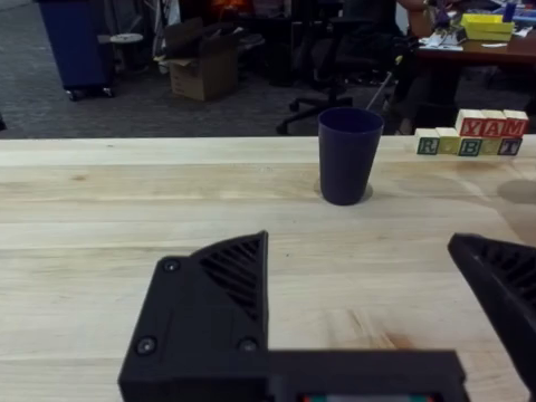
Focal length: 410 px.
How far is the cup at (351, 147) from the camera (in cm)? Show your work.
Real size: about 11.8 cm
Edges: (351, 107), (351, 203)
Size in pixels = 203 - 107 = 96 px
Depth = focal length * real size / size in pixels = 410 * 11.8 / 96 = 50.4 cm
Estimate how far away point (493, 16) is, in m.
1.66
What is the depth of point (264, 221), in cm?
48.7
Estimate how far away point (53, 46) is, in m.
2.50
